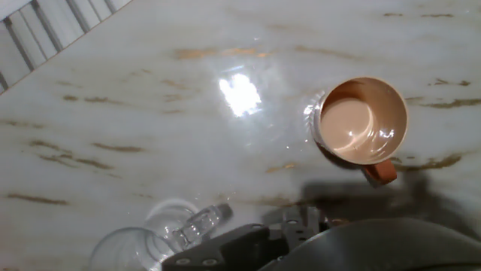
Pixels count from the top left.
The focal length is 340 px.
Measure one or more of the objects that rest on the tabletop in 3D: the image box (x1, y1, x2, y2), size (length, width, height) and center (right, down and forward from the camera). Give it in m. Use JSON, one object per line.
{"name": "orange mug", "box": [311, 77, 408, 184], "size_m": [0.101, 0.080, 0.101], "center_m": [0.128, -0.011, 0.368]}

